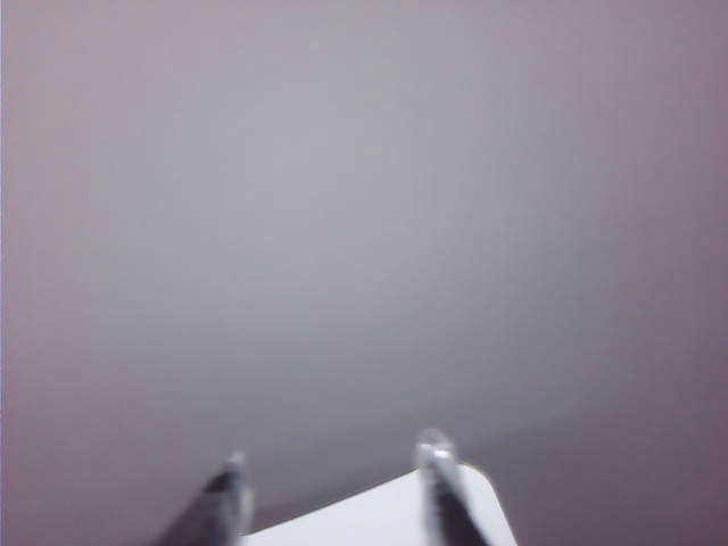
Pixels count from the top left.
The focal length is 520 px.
viewer distance to the spot at pixel x=234, y=247 (m) = 0.767
the spot at pixel x=596, y=267 depth value (m) = 0.794
the spot at pixel x=659, y=162 distance to camera (m) = 0.745
distance from camera to the spot at pixel x=355, y=125 (m) = 0.721
the spot at pixel x=411, y=411 range from camera (m) = 0.858
